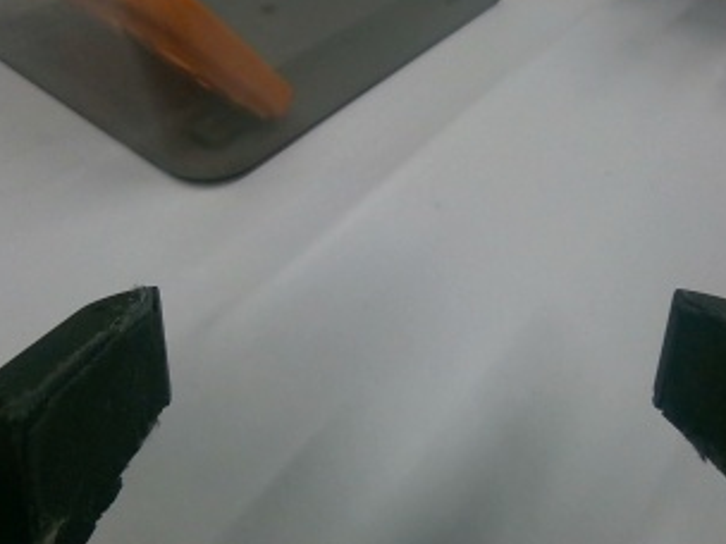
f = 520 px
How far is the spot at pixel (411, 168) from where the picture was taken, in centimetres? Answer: Its depth is about 20.3 cm.
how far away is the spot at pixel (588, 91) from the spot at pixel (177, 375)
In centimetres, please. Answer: 21.7 cm or so.
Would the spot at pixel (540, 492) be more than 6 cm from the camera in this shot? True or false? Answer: true
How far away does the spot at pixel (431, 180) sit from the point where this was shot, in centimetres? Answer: Somewhere near 20.0 cm.
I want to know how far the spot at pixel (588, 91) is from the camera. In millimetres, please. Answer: Depth: 241 mm.
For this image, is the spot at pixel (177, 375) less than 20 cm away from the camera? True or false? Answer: true
